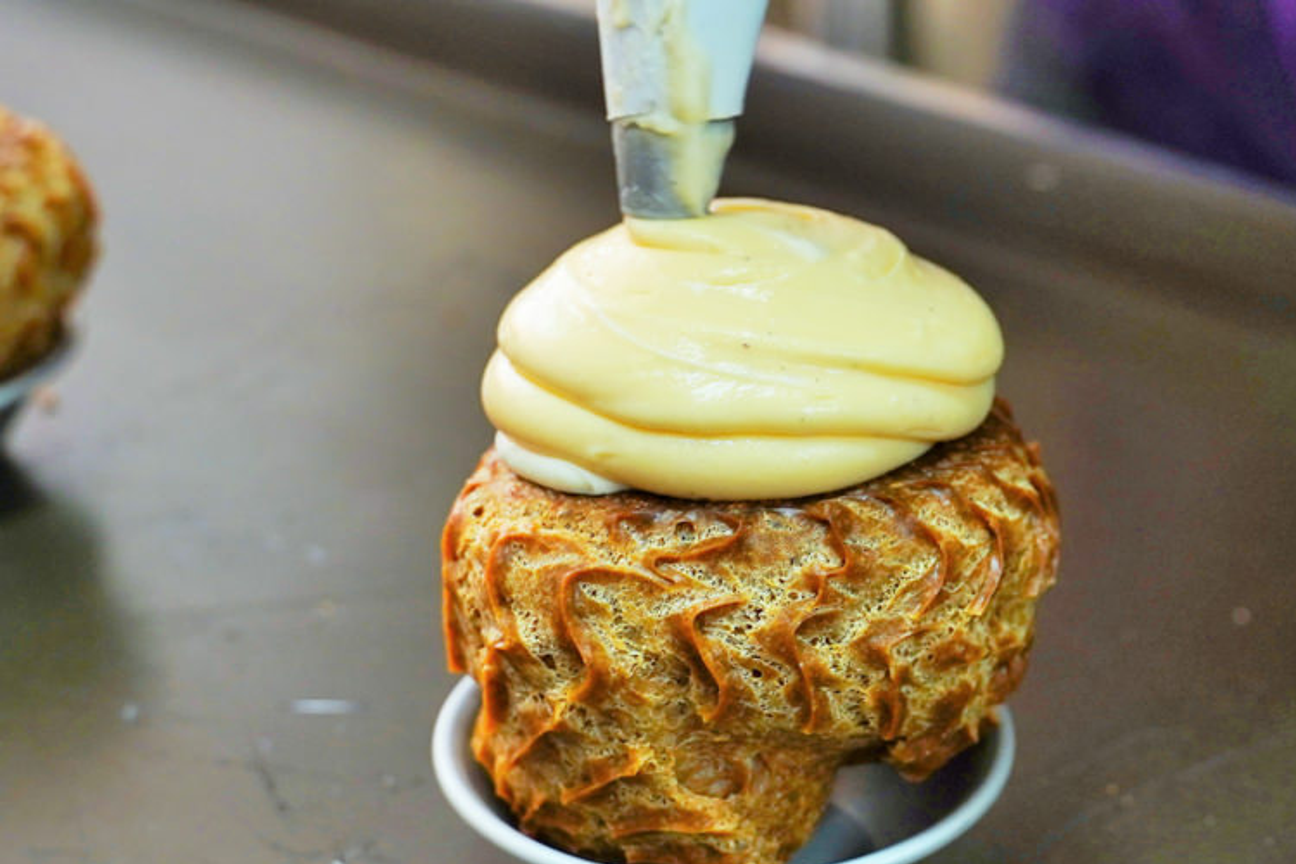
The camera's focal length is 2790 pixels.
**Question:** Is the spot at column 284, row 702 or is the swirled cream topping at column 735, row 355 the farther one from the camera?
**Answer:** The spot at column 284, row 702 is further away.

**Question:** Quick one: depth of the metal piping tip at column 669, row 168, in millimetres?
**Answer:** Maybe 342 millimetres.

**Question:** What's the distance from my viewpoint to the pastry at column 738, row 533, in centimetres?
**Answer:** 32.7 centimetres or so.

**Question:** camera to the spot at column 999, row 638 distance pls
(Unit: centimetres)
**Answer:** 34.3 centimetres.

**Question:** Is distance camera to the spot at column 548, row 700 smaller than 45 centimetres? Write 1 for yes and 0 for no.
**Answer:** 1

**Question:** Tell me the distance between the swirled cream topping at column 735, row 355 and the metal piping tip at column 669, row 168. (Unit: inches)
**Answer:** 1.1 inches

